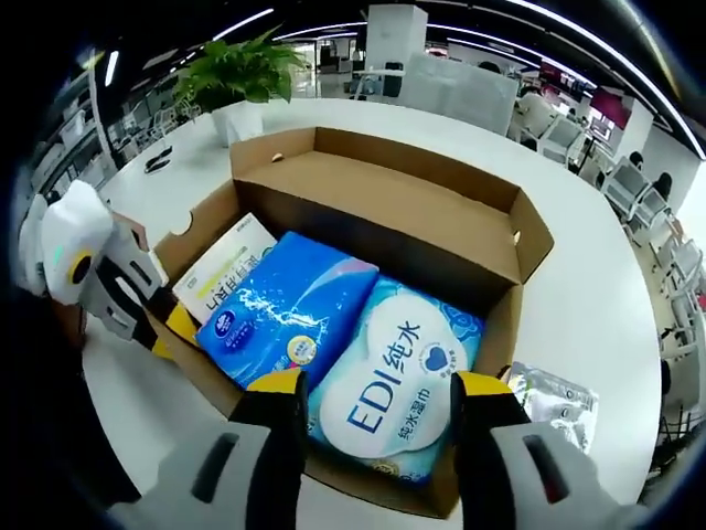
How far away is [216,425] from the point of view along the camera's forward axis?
0.051 meters

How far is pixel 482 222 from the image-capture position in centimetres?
20.5

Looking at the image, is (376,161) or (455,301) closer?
(455,301)

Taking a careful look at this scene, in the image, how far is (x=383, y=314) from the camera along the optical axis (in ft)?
0.504

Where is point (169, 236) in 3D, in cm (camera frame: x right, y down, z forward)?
(-19.4, -3.1, 16.3)

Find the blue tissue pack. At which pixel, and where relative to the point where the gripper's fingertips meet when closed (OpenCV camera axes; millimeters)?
[287, 304], offset (-70, -30, 33)

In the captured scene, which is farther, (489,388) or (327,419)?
(327,419)

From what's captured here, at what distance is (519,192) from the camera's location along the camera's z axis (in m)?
0.225

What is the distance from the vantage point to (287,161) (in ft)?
0.878

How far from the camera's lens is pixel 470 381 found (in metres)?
0.083

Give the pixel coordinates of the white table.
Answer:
[574, 320]

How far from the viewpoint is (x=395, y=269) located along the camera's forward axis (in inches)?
7.28

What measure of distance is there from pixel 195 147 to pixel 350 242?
801 millimetres

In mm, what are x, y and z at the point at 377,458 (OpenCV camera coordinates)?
(6, 108, 100)

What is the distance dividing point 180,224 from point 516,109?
2881 millimetres

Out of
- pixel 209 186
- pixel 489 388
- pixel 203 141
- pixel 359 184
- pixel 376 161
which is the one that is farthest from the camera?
pixel 203 141

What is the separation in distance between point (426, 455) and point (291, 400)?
89 mm

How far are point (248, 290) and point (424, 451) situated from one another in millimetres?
167

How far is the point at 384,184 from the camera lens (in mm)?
235
